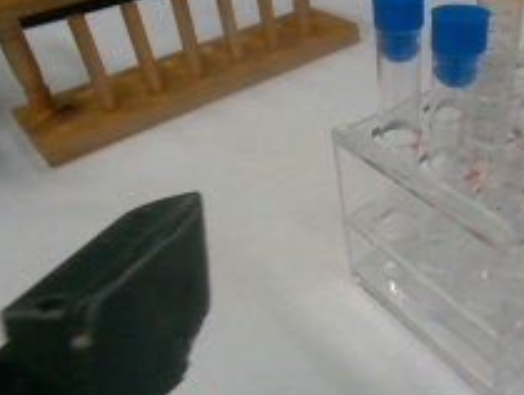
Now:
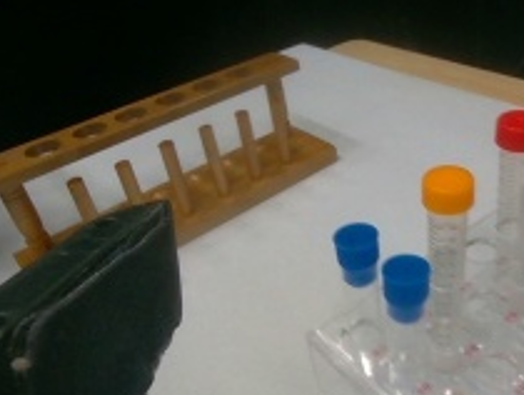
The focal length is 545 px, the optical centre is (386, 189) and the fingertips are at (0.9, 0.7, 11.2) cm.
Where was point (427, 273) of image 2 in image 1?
[486, 18]
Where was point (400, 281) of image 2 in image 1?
[455, 18]
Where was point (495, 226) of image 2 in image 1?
out of view
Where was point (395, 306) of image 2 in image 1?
[444, 58]
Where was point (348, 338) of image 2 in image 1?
[380, 138]
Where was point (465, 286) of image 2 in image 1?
[515, 96]
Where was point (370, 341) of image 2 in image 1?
[406, 140]
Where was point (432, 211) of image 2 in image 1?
out of view
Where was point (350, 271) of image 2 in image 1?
[390, 35]
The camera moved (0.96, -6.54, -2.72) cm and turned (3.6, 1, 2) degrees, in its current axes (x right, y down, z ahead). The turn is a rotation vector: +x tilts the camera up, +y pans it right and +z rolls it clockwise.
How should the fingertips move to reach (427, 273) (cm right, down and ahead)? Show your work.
Same point in image 1: (486, 18)
Lens distortion: small
Corrected for the turn = (486, 18) rotated by (-3.6, -1, -2) degrees = (469, 52)
Shift in y = 52 - 273 = -221 px
Pixels from centre = 52 - 189 = -137 px
Depth = (focal length · move down - pixels from centre · move ahead) / shift = (545 · (-6.54) - (-137) · (-2.72)) / (-221) = (-3564.3 - 372.64) / (-221) = -3936.94 / (-221) = 17.8 cm
Right of the camera = (x - centre x) · depth / focal length = (427 - 386) · 17.8 / 545 = 1.3 cm
Down from the camera = (y - centre y) · depth / focal length = (273 - 189) · 17.8 / 545 = 2.7 cm
Offset = (right, down, depth) - fingertips = (1.3, 2.7, 17.8) - (0.9, 0.7, 11.2) = (0.4, 2.0, 6.6) cm
Would closing now pinch that exact spot? no
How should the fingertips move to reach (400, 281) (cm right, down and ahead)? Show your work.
Same point in image 1: (455, 18)
Lens distortion: small
Corrected for the turn = (455, 18) rotated by (-3.6, -1, -2) degrees = (439, 53)
Shift in y = 53 - 281 = -228 px
Pixels from centre = 53 - 189 = -136 px
Depth = (focal length · move down - pixels from centre · move ahead) / shift = (545 · (-6.54) - (-136) · (-2.72)) / (-228) = (-3564.3 - 369.92) / (-228) = -3934.22 / (-228) = 17.3 cm
Right of the camera = (x - centre x) · depth / focal length = (400 - 386) · 17.3 / 545 = 0.4 cm
Down from the camera = (y - centre y) · depth / focal length = (281 - 189) · 17.3 / 545 = 2.9 cm
Offset = (right, down, depth) - fingertips = (0.4, 2.9, 17.3) - (0.9, 0.7, 11.2) = (-0.5, 2.2, 6.1) cm
Would closing now pinch that exact spot? no
